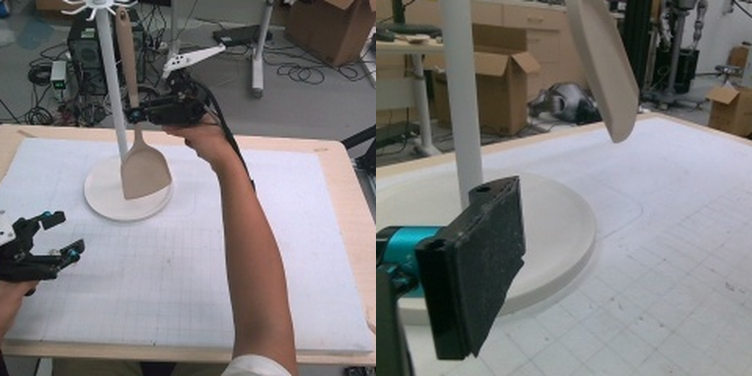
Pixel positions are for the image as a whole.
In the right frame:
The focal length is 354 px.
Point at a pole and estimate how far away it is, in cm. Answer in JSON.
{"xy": [461, 91], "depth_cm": 24.8}
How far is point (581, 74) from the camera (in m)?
3.10
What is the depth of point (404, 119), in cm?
201.9
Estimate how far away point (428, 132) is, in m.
1.77
